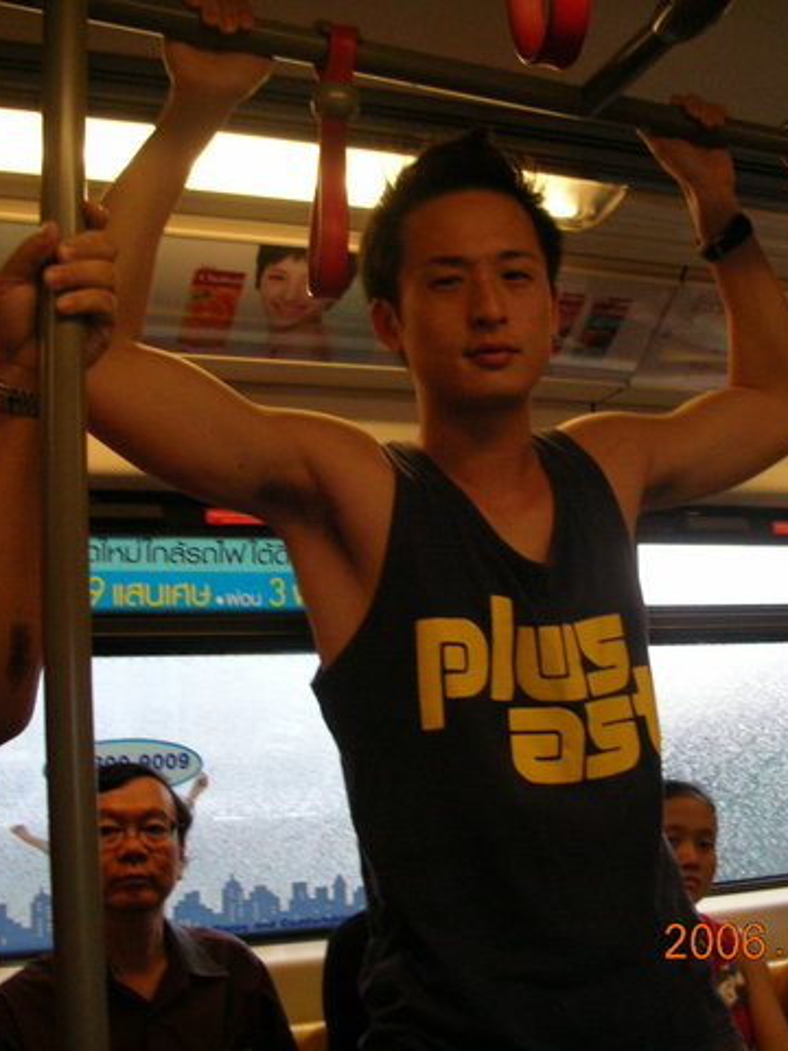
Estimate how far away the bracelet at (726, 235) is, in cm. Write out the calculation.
Edges: (707, 261), (750, 218)
True size ≈ 6.9 cm
Size in the image = √((750 - 707)² + (261 - 218)²) = 61 px
Focal length ≈ 1420 px
Depth = focal length · true size / size in the image = 1420 · 6.9 / 61 = 160.6 cm
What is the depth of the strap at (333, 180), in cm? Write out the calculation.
Edges: (335, 24), (330, 301)
True size ≈ 27.5 cm
Size in the image = √((335 - 330)² + (301 - 24)²) = 277 px
Depth = focal length · true size / size in the image = 1420 · 27.5 / 277 = 141.0 cm
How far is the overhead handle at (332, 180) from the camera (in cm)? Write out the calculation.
Edges: (335, 24), (330, 303)
True size ≈ 27.7 cm
Size in the image = √((335 - 330)² + (303 - 24)²) = 279 px
Depth = focal length · true size / size in the image = 1420 · 27.7 / 279 = 141.0 cm
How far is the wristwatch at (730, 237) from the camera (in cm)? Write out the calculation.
Edges: (750, 218), (707, 261)
True size ≈ 7.0 cm
Size in the image = √((750 - 707)² + (261 - 218)²) = 61 px
Depth = focal length · true size / size in the image = 1420 · 7.0 / 61 = 163.0 cm
